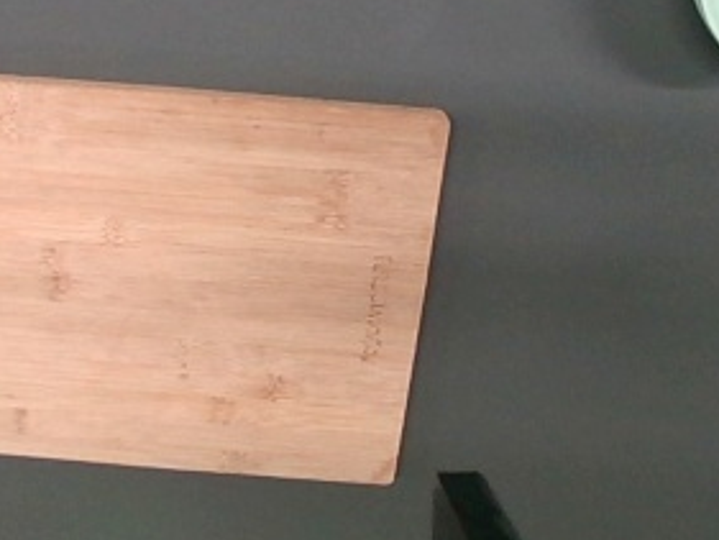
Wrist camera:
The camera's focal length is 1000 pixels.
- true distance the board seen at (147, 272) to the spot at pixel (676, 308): 31.2 cm.
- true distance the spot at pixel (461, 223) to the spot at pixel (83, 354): 23.5 cm.
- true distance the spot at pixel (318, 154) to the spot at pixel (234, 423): 17.9 cm.
